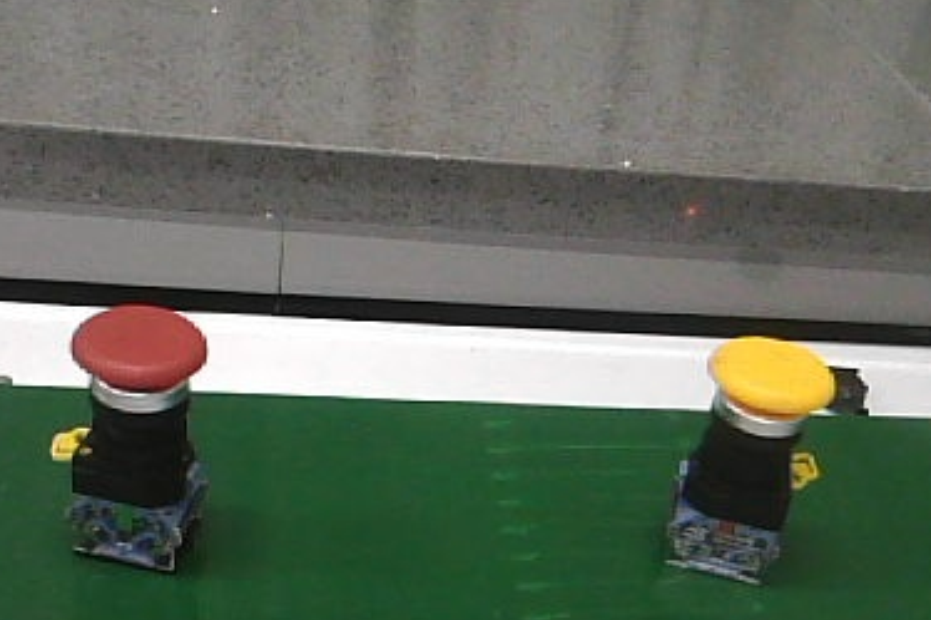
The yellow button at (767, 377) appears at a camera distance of 37.0 centimeters.
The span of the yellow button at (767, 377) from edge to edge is 3.7 centimeters.
